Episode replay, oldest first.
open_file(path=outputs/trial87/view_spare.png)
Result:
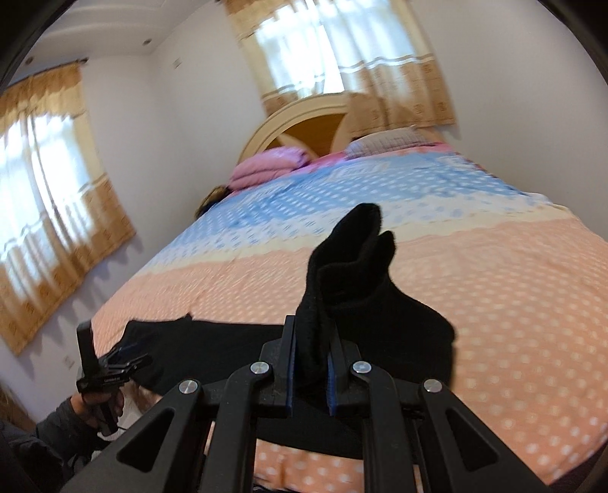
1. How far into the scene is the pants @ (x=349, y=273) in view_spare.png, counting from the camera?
approximately 13.8 centimetres
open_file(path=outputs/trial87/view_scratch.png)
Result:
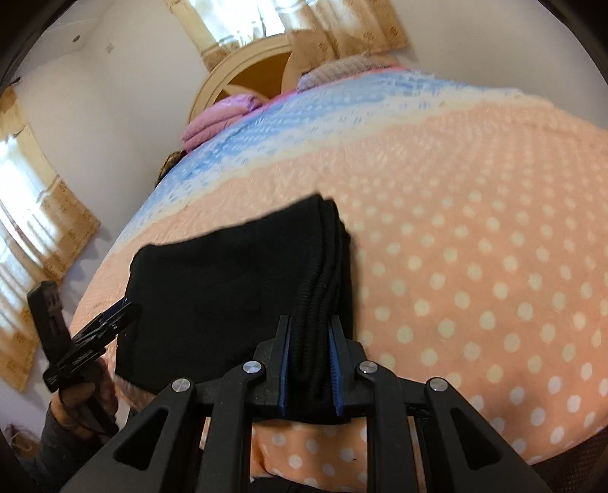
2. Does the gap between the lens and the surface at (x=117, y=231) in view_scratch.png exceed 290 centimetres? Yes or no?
no
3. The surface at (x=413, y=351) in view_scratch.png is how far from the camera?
approximately 10.8 centimetres
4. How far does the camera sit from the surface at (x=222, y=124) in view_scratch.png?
approximately 126.8 centimetres
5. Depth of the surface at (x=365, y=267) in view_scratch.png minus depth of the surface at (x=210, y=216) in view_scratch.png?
approximately -21.7 centimetres
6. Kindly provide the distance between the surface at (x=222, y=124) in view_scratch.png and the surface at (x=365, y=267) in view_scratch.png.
approximately 155.6 centimetres
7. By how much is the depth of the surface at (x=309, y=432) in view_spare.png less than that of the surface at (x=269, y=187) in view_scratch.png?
13.2 centimetres
